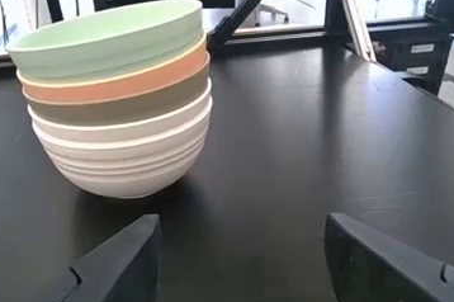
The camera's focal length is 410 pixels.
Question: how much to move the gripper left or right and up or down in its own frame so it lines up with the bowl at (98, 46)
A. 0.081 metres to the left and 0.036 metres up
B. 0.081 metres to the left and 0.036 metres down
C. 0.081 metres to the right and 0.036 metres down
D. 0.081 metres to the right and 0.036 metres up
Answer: A.

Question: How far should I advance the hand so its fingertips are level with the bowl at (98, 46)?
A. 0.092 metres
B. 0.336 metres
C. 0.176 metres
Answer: C.

